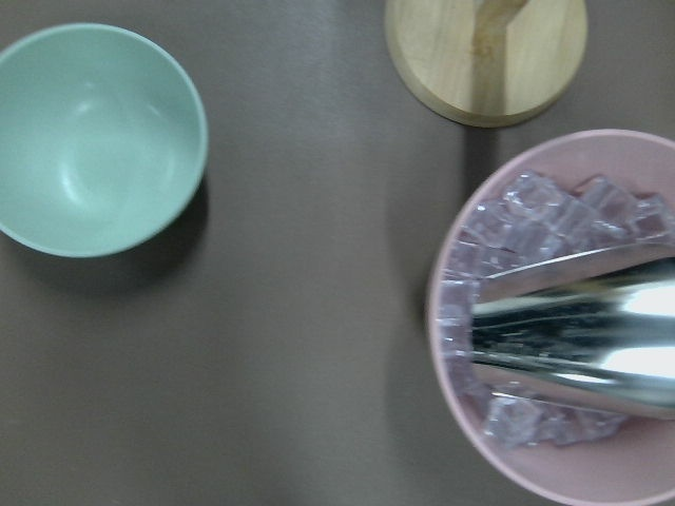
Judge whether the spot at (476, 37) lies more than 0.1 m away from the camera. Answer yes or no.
Yes
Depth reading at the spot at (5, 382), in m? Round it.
0.32 m
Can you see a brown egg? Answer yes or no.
No
